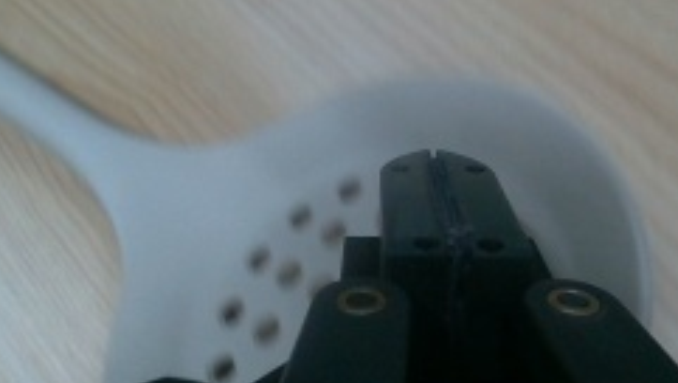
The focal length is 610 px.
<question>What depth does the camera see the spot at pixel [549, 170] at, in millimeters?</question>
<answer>155 mm</answer>
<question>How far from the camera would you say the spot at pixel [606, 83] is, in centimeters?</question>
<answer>16.6 cm</answer>
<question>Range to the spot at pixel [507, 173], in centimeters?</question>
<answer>15.4 cm</answer>
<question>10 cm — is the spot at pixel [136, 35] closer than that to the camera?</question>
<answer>no</answer>
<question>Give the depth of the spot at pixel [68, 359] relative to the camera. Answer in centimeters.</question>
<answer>14.1 cm</answer>
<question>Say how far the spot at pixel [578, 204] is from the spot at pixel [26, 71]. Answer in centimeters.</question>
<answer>15.0 cm</answer>
